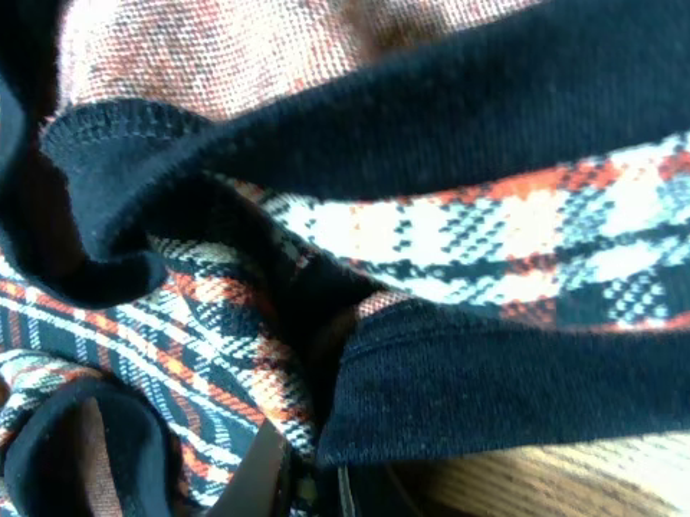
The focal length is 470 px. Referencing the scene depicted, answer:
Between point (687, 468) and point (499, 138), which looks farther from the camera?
point (687, 468)

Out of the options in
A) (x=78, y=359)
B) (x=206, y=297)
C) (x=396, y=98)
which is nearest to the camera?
(x=396, y=98)

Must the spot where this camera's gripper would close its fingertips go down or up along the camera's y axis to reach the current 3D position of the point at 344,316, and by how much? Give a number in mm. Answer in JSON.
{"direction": "up", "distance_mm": 23}

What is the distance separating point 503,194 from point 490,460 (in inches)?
2.74

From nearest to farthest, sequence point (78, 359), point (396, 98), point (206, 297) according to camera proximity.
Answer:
1. point (396, 98)
2. point (206, 297)
3. point (78, 359)

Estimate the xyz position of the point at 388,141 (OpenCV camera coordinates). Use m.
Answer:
(0.006, -0.016, 0.063)

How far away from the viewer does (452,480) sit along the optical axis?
4.32 inches

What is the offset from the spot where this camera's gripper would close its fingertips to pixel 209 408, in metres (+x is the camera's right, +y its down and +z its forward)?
(-0.032, 0.006, 0.029)

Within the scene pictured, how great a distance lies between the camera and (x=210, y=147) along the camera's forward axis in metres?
0.064

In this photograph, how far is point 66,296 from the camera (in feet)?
0.360

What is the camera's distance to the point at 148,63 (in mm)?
75

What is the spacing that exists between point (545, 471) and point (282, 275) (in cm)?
7.0

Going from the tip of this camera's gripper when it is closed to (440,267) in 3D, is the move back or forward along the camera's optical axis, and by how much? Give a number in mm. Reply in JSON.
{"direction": "back", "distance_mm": 31}

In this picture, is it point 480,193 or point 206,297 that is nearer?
point 480,193

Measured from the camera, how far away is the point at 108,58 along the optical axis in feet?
0.245

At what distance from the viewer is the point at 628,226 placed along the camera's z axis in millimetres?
59

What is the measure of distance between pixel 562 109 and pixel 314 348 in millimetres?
65

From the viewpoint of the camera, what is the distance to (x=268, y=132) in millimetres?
63

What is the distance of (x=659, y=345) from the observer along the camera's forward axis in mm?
75

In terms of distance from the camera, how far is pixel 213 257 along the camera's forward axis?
0.086 meters

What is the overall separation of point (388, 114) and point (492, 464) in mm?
83

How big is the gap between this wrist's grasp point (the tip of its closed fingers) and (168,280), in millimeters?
59

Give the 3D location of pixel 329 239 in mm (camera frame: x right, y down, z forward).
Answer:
(-2, -3, 68)

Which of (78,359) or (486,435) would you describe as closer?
(486,435)

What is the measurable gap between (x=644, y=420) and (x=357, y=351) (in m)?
0.047

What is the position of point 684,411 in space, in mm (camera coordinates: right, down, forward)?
(52, 24, 74)
